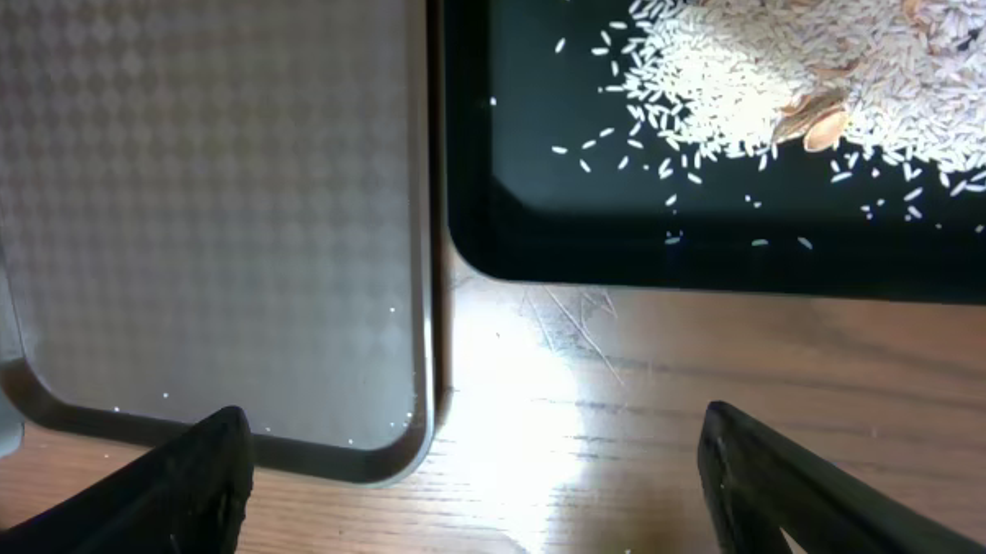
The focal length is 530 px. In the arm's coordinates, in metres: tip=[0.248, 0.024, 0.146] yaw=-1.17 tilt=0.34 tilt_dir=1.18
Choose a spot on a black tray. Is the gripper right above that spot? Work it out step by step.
Black tray: pixel (552, 223)
Where the gripper would land: (538, 290)
Error right in the image ≈ 0.001 m
Error up in the image ≈ 0.021 m
Image right, in the arm's axes = (cos(yaw), sin(yaw)) = (cos(-1.17), sin(-1.17)) = (0.390, -0.921)
Image up, in the arm's axes = (-sin(yaw), cos(yaw)) = (0.921, 0.390)
Move = error right × image right + error up × image up = 0.001 × (0.390, -0.921) + 0.021 × (0.921, 0.390) = (0.020, 0.007) m
Goal = tip + move = (0.248, 0.024) + (0.020, 0.007) = (0.268, 0.031) m
Length of the move = √(0.020² + 0.007²) = 0.021 m
Lined up (within 0.02 m)? 0.021 ≥ 0.02, so no
